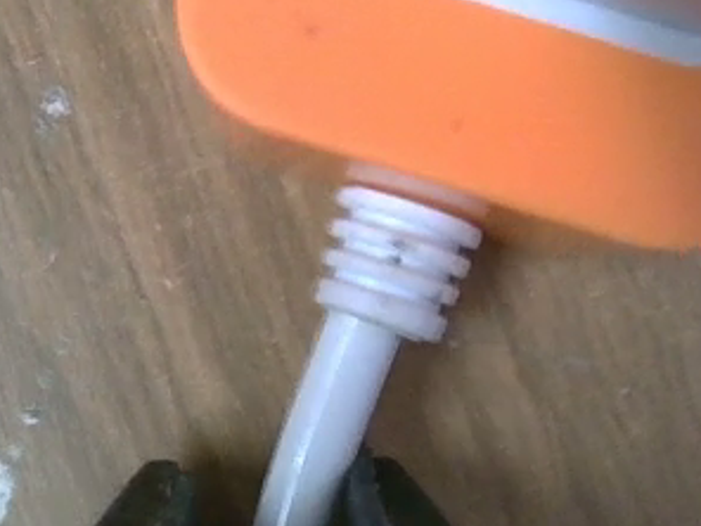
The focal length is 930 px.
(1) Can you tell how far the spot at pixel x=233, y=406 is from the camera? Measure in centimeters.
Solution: That's 9.9cm.
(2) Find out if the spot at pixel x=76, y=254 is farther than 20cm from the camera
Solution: No
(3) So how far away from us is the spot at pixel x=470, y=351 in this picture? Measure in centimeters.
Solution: I'd say 10.1cm.
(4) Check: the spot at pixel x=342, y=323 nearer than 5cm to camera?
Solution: No
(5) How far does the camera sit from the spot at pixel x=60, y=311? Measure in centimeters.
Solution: Depth: 9.7cm.
